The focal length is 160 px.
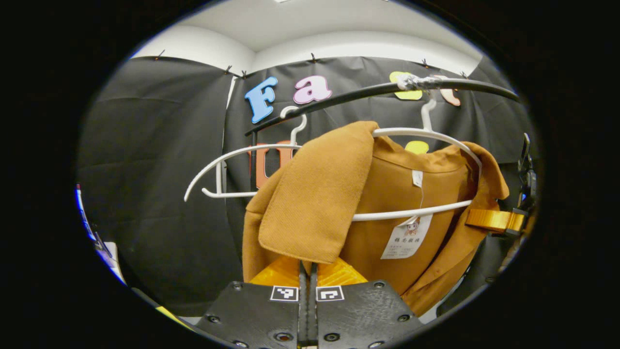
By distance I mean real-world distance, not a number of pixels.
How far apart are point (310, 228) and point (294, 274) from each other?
1.56 inches

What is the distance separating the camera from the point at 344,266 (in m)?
0.09

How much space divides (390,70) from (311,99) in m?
0.54

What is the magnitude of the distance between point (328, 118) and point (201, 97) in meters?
0.79

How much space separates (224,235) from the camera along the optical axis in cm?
78.4

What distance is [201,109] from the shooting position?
667 mm

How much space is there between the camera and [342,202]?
0.318 feet

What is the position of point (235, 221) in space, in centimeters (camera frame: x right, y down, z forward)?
(-45.4, 30.6, 84.0)

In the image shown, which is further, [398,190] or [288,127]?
[288,127]

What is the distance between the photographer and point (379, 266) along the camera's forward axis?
0.15 meters

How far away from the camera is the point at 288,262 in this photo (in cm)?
9.8

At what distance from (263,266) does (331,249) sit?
3.27 inches

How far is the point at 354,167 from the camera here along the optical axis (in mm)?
102

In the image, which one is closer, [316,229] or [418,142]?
[316,229]

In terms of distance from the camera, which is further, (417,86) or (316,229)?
(417,86)

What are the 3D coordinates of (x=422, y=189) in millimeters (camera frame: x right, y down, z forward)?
(125, 15, 138)

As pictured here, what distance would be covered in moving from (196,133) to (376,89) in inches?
35.08

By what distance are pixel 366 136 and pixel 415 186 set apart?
86 mm

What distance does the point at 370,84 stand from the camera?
2.110ft

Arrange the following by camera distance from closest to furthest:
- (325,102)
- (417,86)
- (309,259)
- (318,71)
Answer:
1. (309,259)
2. (417,86)
3. (325,102)
4. (318,71)

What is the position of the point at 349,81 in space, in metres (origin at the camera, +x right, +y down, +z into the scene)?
(0.222, -0.602, 0.675)

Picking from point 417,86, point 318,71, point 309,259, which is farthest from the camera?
point 318,71

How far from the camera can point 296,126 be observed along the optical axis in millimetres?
761
